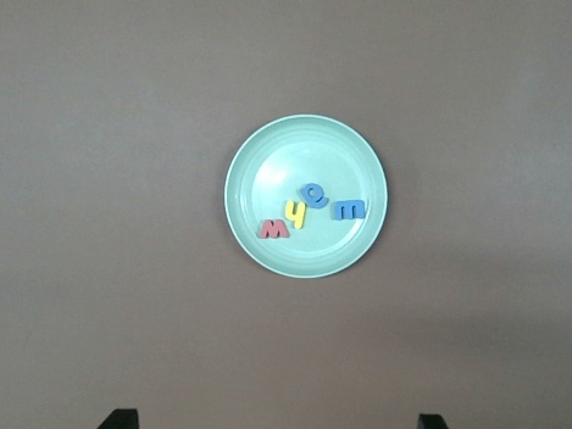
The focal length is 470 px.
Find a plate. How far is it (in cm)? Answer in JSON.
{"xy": [306, 198], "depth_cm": 59.7}
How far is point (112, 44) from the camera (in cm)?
58.6
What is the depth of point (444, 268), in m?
0.615
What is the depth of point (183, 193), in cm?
60.8
